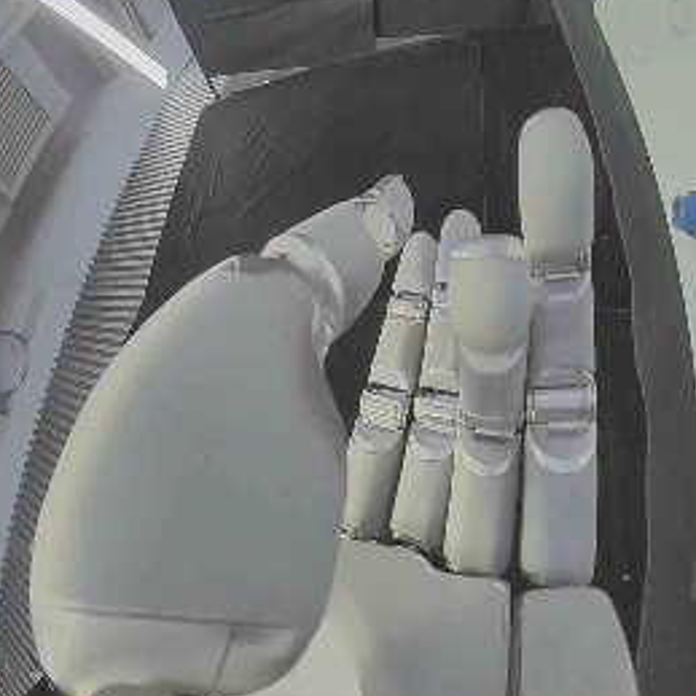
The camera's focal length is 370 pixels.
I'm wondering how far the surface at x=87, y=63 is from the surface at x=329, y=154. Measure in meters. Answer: 1.922 m
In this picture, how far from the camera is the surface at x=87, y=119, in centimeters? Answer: 165.6 cm
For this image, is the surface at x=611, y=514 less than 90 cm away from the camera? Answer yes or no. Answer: yes
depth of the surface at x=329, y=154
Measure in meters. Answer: 0.974 m
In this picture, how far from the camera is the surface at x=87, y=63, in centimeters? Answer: 160.7 cm
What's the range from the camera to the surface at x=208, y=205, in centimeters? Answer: 108.5 cm
